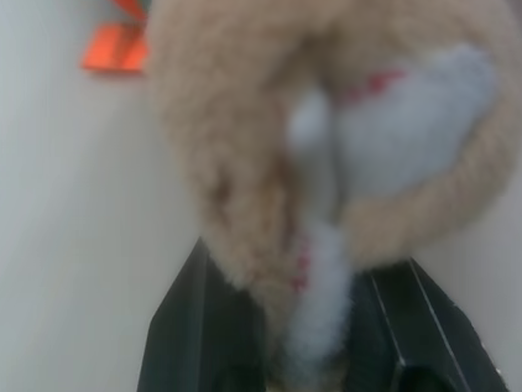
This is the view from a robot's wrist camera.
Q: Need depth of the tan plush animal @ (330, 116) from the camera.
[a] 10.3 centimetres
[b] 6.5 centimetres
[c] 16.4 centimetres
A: b
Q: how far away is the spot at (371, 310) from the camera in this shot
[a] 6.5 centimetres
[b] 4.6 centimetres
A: a
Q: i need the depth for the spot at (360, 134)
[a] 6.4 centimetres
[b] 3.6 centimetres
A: a
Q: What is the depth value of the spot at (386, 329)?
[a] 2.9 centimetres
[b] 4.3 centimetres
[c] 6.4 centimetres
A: c
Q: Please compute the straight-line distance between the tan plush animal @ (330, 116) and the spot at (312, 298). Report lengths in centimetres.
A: 2.5 centimetres
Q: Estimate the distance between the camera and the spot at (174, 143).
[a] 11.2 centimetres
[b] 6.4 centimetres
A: b
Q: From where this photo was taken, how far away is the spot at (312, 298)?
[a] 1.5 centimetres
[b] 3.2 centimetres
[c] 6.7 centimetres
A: c
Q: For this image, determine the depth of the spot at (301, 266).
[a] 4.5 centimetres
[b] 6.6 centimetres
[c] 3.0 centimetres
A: b
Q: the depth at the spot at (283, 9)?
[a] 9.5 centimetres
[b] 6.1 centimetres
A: b
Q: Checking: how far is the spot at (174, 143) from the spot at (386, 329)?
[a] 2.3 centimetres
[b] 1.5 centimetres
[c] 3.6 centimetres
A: c
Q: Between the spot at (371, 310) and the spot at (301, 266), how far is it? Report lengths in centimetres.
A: 1.1 centimetres
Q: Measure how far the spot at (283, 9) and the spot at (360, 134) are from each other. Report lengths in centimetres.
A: 1.9 centimetres
